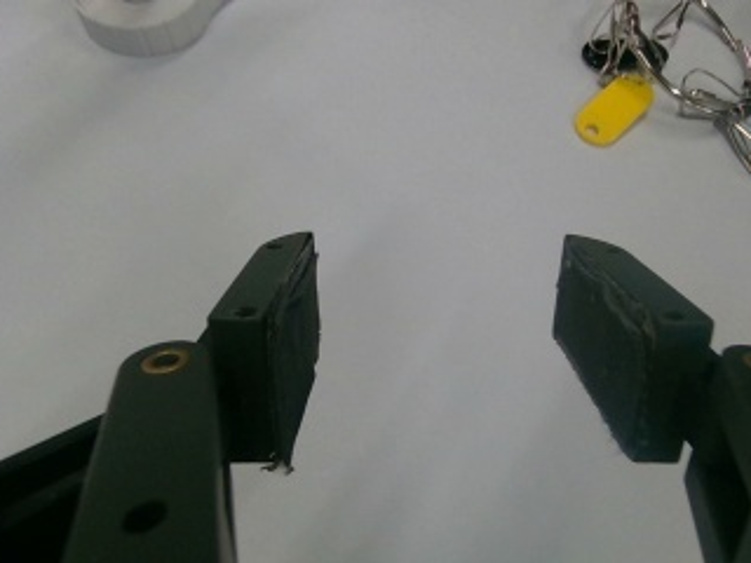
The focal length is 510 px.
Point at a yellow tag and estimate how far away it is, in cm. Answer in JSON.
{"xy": [618, 106], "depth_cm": 24.7}
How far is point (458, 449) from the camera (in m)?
0.185
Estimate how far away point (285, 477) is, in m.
0.175
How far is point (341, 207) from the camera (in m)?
0.216
